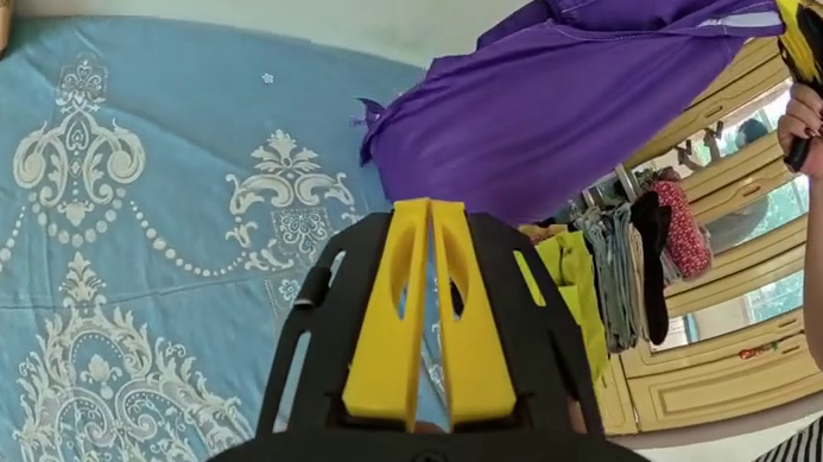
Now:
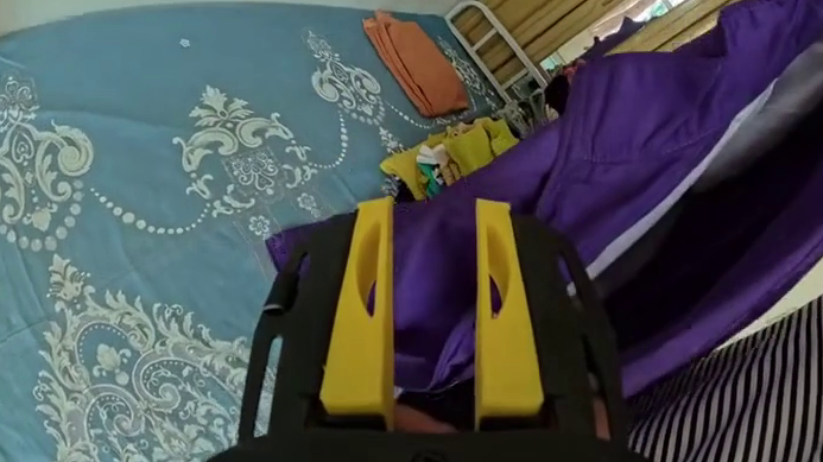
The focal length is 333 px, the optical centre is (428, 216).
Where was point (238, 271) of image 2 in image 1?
[253, 331]
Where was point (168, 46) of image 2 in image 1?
[248, 77]
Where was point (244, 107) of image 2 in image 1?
[311, 160]
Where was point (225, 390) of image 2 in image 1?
[202, 442]
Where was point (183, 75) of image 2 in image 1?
[256, 111]
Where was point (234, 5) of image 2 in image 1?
[330, 49]
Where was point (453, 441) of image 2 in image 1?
on the gripper
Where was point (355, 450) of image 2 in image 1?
on the gripper
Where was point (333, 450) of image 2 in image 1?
on the gripper
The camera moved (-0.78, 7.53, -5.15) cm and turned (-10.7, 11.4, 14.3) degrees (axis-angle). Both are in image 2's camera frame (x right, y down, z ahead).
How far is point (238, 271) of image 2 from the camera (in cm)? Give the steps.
Same point in image 1: (253, 331)
Lens distortion: too large to triangulate
Depth by eye ≈ 46.0 cm
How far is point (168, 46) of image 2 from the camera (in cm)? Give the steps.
Same point in image 1: (248, 77)
Lens distortion: too large to triangulate
Depth by eye ≈ 49.8 cm
